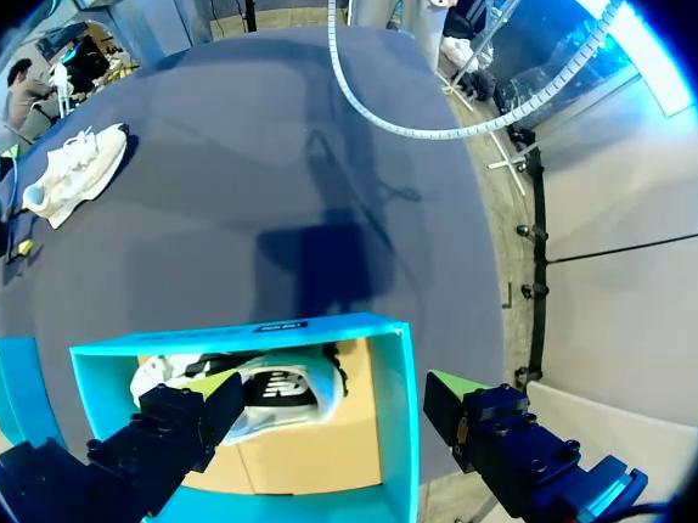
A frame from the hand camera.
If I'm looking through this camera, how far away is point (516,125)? The distance between the lens and point (516,125) is 1.35 m.
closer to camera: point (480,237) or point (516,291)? When point (480,237) and point (516,291) are compared by distance to the camera, the closer is point (480,237).
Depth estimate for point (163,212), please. From the viewpoint of this photo, point (163,212) is 0.32 m away.
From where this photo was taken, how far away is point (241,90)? The scene depth at point (241,90) is 0.36 m.
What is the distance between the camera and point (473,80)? From where the picture was taken, point (473,80) is about 1.33 m away.
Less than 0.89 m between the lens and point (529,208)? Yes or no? no
